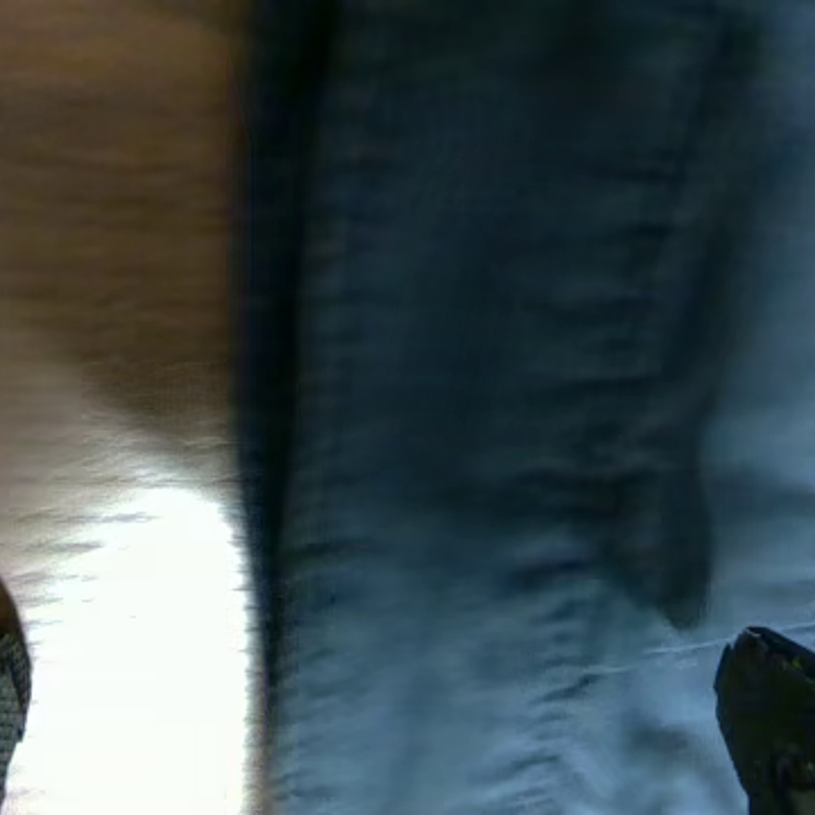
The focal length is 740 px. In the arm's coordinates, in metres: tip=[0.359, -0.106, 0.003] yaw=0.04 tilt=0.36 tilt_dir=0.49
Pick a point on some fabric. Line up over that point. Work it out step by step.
Fabric: at (671, 245)
Spot straight below the gripper: (348, 630)
Gap right in the picture ≈ 0.045 m
Gap up in the picture ≈ 0.053 m
Picture right, in the arm's axes = (cos(yaw), sin(yaw)) = (cos(0.04), sin(0.04)) = (0.999, 0.040)
Picture up, in the arm's axes = (-sin(yaw), cos(yaw)) = (-0.040, 0.999)
Move = gap right × picture right + gap up × picture up = 0.045 × (0.999, 0.040) + 0.053 × (-0.040, 0.999) = (0.043, 0.055) m
New position = tip + move = (0.359, -0.106) + (0.043, 0.055) = (0.402, -0.051) m
Length of the move = √(0.043² + 0.055²) = 0.070 m
Lined up before the move (within 0.02 m)? 0.070 ≥ 0.02, so no
